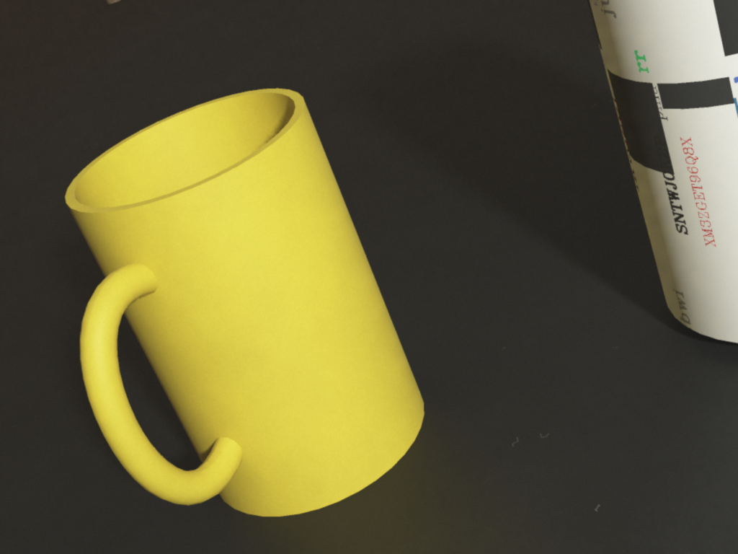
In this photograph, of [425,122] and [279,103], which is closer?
[279,103]

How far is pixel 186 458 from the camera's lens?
0.41m

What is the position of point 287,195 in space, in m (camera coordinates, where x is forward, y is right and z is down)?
(0.319, -0.023, -0.023)

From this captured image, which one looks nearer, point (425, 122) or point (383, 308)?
point (383, 308)

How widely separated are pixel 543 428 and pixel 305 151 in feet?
0.37

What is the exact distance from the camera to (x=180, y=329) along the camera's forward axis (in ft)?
1.07

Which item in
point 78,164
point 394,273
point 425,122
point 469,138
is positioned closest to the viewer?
point 394,273

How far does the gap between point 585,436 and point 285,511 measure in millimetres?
97

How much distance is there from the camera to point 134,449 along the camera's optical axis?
1.015 ft

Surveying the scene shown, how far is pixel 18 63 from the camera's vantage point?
1.18 meters

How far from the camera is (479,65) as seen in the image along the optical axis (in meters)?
0.67

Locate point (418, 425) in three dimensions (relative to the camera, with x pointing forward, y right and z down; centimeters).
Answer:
(37.2, 1.6, 4.9)

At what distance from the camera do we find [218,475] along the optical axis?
33.8 centimetres

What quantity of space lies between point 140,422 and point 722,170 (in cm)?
24.3

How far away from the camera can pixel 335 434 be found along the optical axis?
34.6 centimetres

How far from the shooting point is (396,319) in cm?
44.1

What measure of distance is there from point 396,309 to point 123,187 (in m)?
0.13
